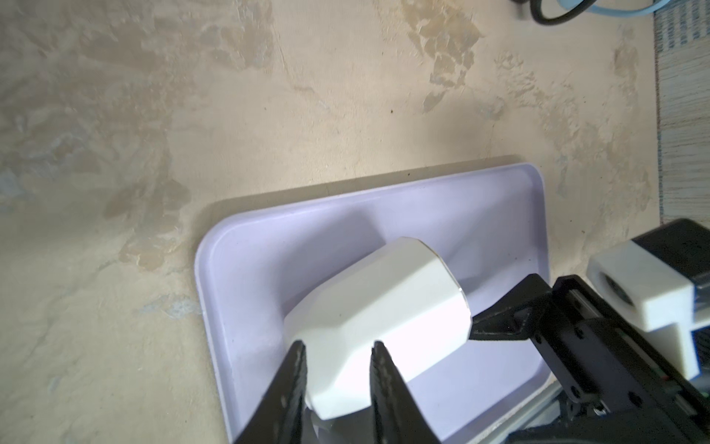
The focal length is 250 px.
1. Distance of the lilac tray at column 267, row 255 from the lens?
189mm or so.
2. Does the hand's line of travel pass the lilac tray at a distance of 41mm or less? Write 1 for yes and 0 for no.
0
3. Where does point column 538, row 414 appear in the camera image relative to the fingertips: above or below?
Point column 538, row 414 appears below the fingertips in the camera image.
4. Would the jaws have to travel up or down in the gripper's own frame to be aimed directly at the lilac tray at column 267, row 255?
Move the gripper down.
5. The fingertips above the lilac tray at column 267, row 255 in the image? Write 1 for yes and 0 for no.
0.
